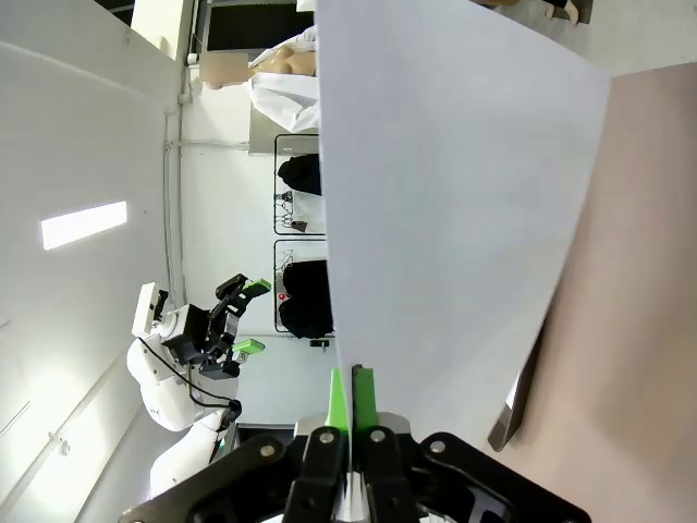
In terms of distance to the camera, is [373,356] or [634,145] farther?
[634,145]

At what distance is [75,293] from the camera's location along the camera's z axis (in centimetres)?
216.1

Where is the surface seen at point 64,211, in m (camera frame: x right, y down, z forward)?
(-1.812, -0.386, 2.011)

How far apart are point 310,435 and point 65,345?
2.628m

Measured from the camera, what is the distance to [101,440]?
2.278 meters

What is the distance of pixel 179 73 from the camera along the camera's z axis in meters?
3.711

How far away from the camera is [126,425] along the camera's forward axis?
2.734 metres

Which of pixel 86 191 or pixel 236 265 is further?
pixel 236 265

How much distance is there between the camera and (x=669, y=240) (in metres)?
0.227

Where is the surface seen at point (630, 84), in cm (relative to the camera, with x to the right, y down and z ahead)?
(23.9, -16.1, 24.6)

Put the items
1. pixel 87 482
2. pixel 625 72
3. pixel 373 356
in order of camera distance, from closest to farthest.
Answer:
pixel 373 356, pixel 625 72, pixel 87 482

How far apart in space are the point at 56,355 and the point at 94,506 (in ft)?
3.559

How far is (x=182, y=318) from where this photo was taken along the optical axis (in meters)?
0.521

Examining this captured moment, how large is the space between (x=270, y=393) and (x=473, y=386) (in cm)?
495.2

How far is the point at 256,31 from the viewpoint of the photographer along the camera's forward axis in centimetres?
377.8

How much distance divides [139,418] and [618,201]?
11.901 ft

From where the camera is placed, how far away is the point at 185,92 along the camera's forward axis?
3880mm

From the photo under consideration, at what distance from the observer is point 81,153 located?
7.015 ft

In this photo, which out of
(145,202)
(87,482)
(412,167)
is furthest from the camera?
(145,202)

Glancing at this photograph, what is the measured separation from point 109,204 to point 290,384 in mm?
3107

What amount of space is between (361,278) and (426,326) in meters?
0.041

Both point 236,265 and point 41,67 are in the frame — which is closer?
point 41,67

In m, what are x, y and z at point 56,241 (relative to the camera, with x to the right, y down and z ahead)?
(-1.798, -0.192, 1.923)
